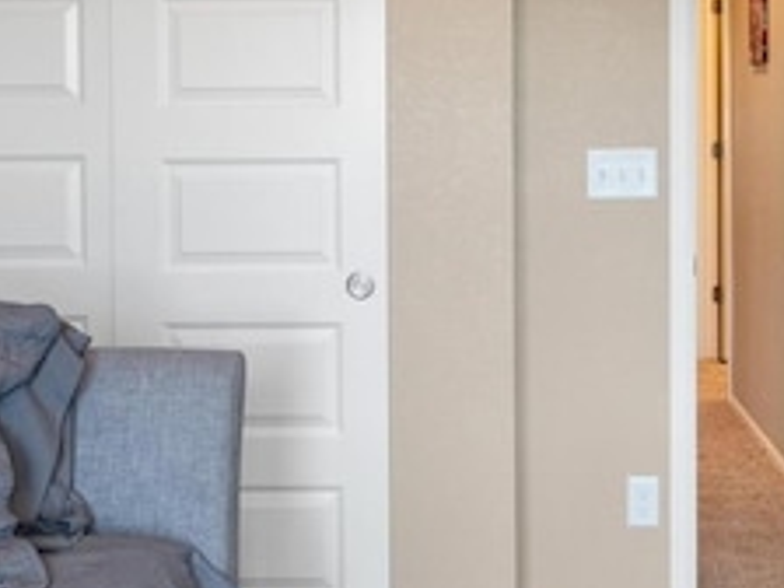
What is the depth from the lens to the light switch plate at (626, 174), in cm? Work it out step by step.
Opposite edges: (585, 174), (659, 174)
Actual size across the view ≈ 17.9 cm
Size in pixels = 659 - 585 = 74 px
Focal length ≈ 1000 px
Depth = focal length × actual size / size in pixels = 1000 × 17.9 / 74 = 241.9 cm
